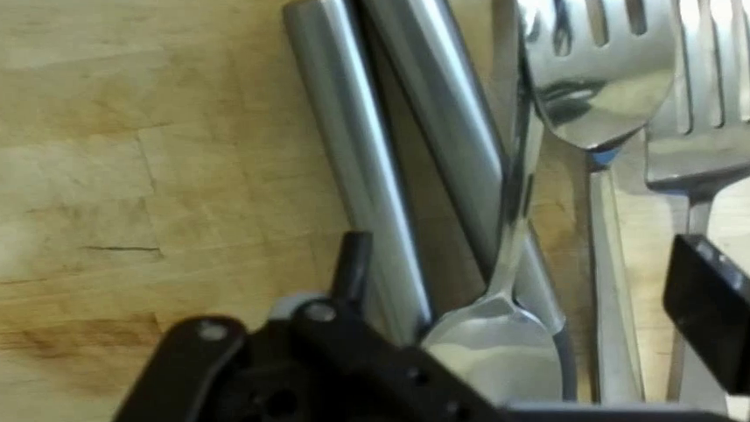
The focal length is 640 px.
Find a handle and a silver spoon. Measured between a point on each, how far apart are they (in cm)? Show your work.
Handle: at (322, 28), depth: about 17.2 cm
Silver spoon: at (489, 341), depth: about 19.9 cm
Gap in the image plane: about 10.2 cm
Depth gap = 19.9 - 17.2 = 2.7 cm
Distance = sqrt(gap in the image plane^2 + depth gap^2) = sqrt(10.2^2 + 2.7^2) = 10.6 cm
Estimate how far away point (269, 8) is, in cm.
18.6
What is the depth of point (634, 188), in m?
0.220
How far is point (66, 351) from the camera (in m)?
0.241
